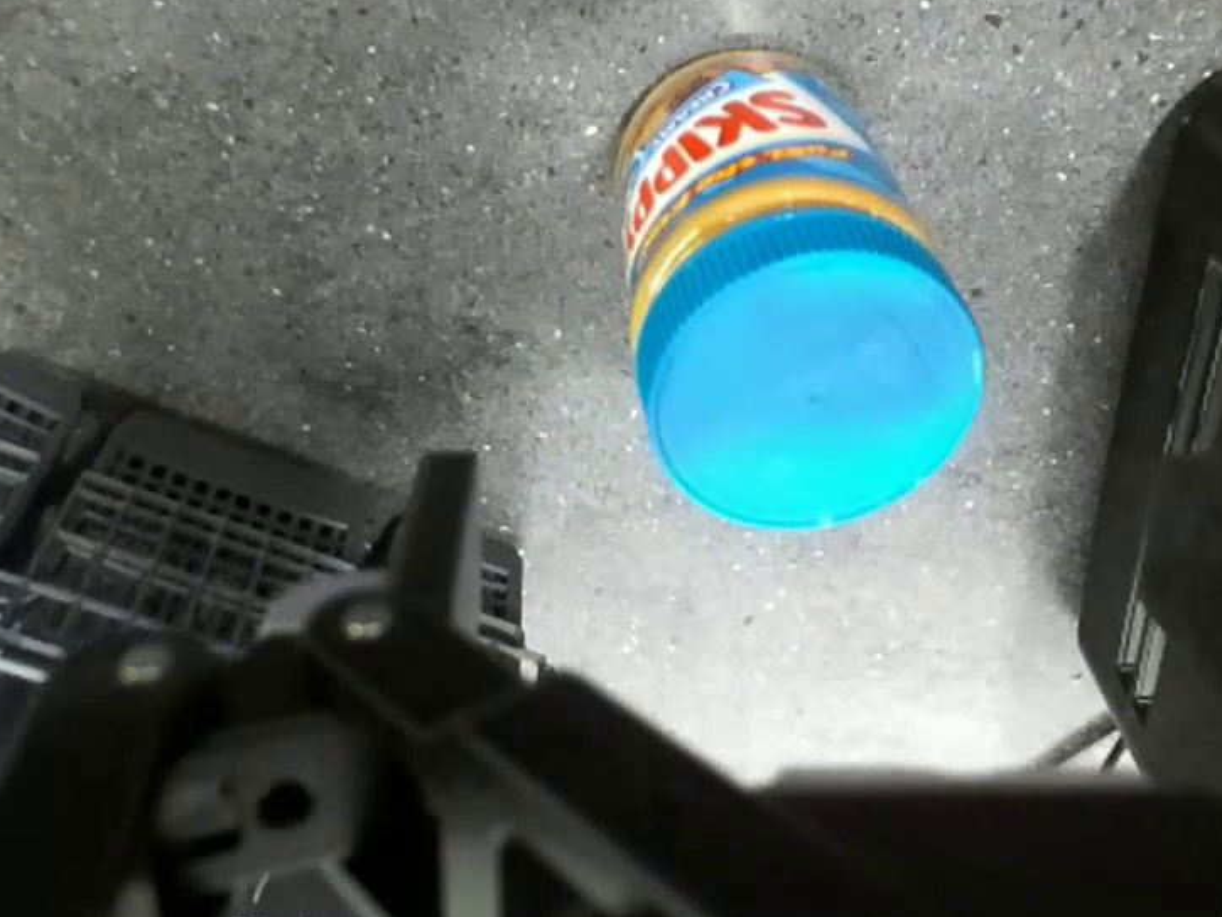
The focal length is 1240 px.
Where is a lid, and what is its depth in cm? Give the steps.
Location: (819, 384)
Opposite edges: (655, 444), (957, 293)
Span in pixels = √((957 - 655)² + (444 - 293)²) = 338 px
Actual span ≈ 6.8 cm
Distance = focal length × actual span / span in pixels = 1240 × 6.8 / 338 = 24.9 cm
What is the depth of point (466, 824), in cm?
9.5
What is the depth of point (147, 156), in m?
0.366
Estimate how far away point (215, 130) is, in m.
0.363
